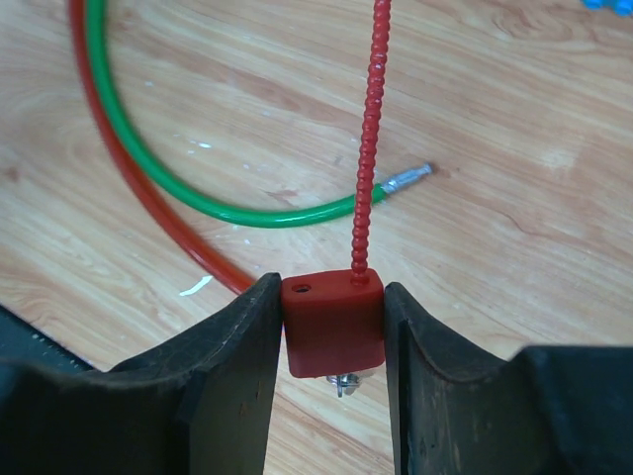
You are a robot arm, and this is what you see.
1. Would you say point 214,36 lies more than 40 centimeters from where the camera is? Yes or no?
no
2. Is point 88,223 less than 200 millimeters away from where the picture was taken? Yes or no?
no
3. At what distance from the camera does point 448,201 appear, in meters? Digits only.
0.263
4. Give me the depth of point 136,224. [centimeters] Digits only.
34.9
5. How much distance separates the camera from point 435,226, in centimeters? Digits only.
26.7
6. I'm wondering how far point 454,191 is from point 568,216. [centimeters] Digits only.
6.8
